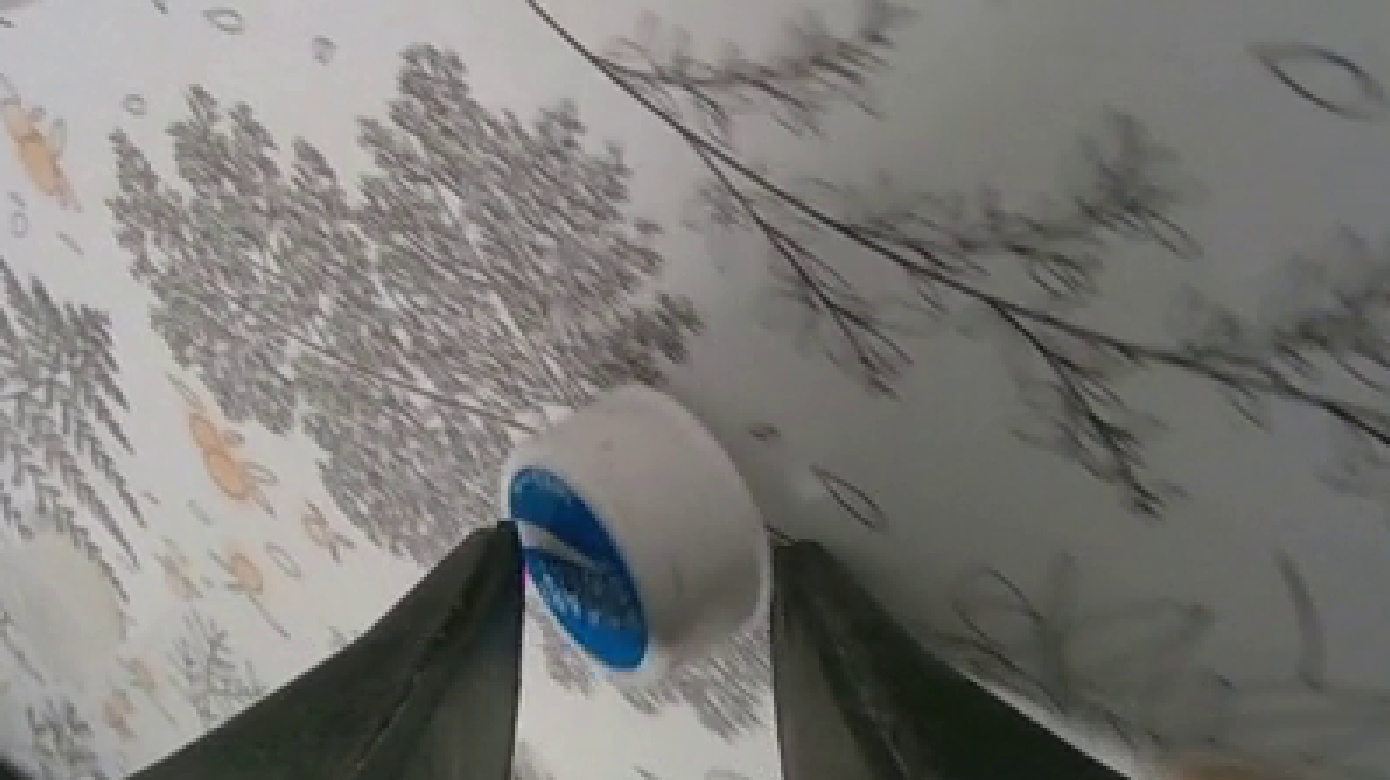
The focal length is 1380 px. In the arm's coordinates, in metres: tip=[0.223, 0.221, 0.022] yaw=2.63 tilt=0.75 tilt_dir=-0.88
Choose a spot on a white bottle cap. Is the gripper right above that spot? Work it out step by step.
White bottle cap: at (635, 515)
Spot straight below the gripper: (645, 563)
Error right in the image: about 0.001 m
Error up in the image: about 0.010 m
Image right, in the arm's axes = (cos(yaw), sin(yaw)) = (cos(2.63), sin(2.63)) = (-0.872, 0.490)
Image up, in the arm's axes = (-sin(yaw), cos(yaw)) = (-0.490, -0.872)
Move = error right * image right + error up * image up = 0.001 * (-0.872, 0.490) + 0.010 * (-0.490, -0.872) = (-0.006, -0.008) m
New position = tip + move = (0.223, 0.221) + (-0.006, -0.008) = (0.217, 0.213) m
Distance to move = sqrt((-0.006)^2 + (-0.008)^2) = 0.010 m
Lined up (within 0.02 m)? 0.010 < 0.02, so yes
